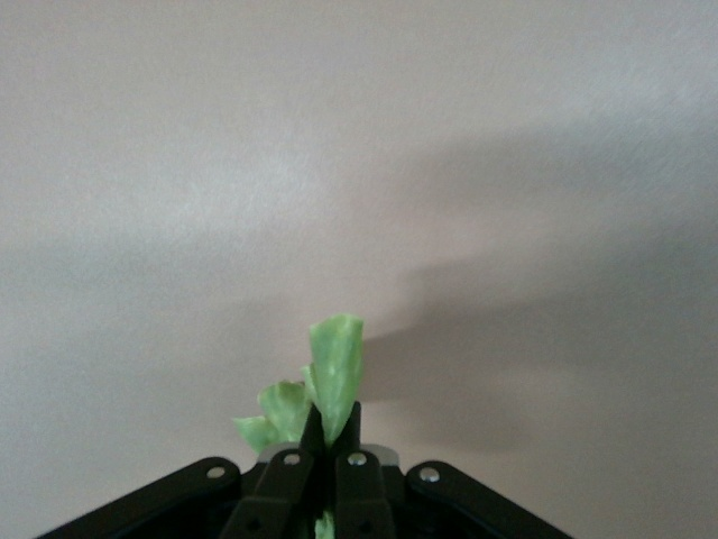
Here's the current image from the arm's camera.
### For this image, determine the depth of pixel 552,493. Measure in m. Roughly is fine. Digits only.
0.24

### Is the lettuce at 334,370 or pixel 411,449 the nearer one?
lettuce at 334,370

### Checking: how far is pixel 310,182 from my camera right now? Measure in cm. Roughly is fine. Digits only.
21

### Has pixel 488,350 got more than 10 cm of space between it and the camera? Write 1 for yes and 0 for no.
1

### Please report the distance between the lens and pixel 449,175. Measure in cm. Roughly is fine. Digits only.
21

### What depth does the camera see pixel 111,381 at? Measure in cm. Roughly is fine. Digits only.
25

